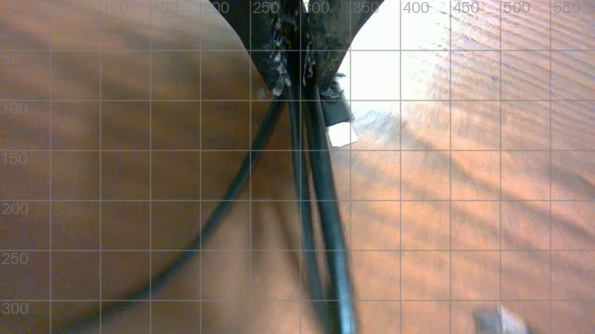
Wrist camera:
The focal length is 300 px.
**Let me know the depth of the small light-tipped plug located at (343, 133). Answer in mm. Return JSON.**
{"answer_mm": 116}

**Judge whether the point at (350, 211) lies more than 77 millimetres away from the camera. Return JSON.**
{"answer": true}

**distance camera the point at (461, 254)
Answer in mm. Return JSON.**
{"answer_mm": 121}

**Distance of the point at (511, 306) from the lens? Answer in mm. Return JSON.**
{"answer_mm": 124}

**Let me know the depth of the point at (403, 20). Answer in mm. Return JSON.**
{"answer_mm": 118}

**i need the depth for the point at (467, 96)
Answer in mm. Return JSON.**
{"answer_mm": 121}

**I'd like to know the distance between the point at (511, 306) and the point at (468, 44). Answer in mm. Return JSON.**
{"answer_mm": 110}

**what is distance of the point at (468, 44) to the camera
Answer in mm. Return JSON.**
{"answer_mm": 121}

